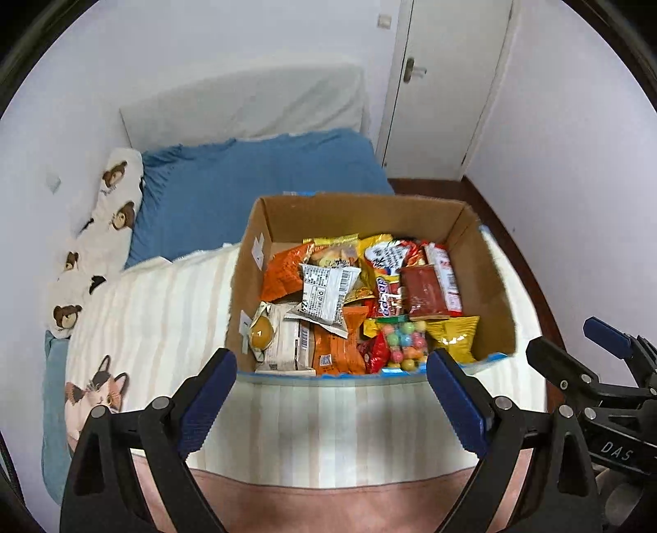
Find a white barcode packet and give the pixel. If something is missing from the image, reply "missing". [325, 293]
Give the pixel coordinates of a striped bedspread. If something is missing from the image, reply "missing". [164, 320]
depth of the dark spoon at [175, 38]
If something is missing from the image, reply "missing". missing
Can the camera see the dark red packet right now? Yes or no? Yes.
